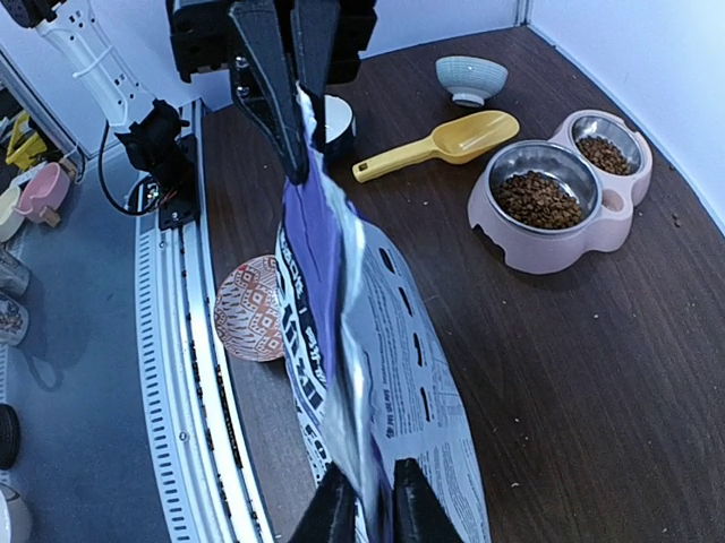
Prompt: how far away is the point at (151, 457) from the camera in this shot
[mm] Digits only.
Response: 367

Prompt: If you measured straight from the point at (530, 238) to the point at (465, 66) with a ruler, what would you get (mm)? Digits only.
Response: 277

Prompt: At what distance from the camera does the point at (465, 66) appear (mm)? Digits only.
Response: 484

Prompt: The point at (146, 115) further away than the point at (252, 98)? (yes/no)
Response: yes

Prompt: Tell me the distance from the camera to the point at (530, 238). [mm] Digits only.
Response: 385

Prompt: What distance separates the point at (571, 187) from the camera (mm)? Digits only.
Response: 421

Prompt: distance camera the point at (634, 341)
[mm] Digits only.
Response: 363

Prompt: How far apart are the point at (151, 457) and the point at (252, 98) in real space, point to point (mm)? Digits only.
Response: 416

